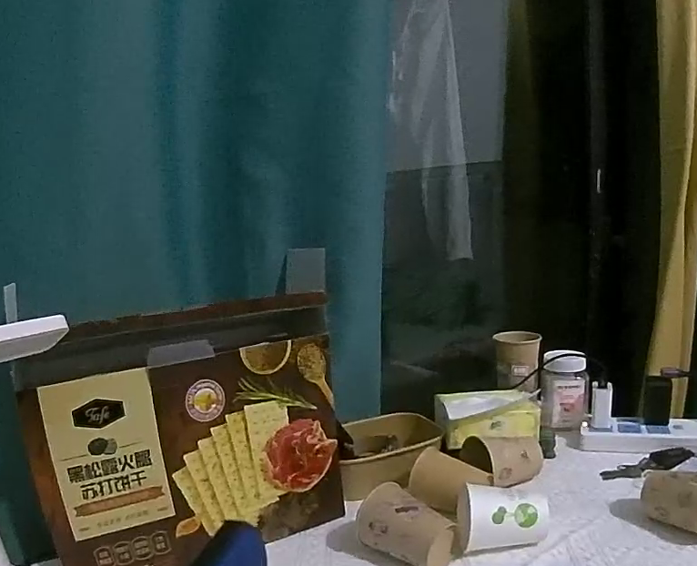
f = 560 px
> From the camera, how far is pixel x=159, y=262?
24.4 in
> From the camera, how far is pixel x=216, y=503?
20.9 in
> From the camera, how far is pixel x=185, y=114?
24.3 in
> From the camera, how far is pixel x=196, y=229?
25.8 in
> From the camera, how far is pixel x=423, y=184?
65.4 in
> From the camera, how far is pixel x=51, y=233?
21.1 in
